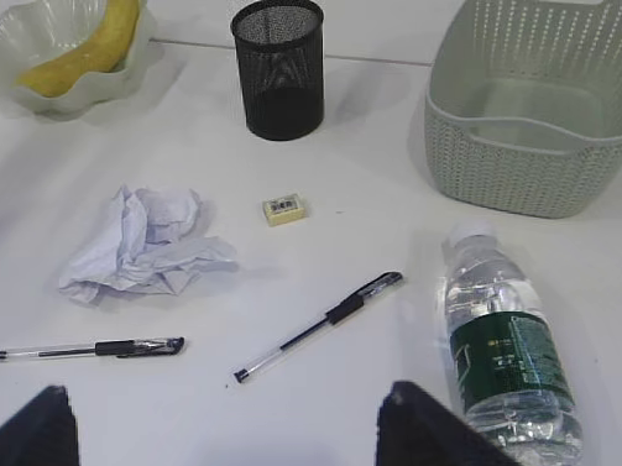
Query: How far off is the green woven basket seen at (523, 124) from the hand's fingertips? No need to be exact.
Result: 38 cm
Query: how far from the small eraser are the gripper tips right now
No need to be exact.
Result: 42 cm
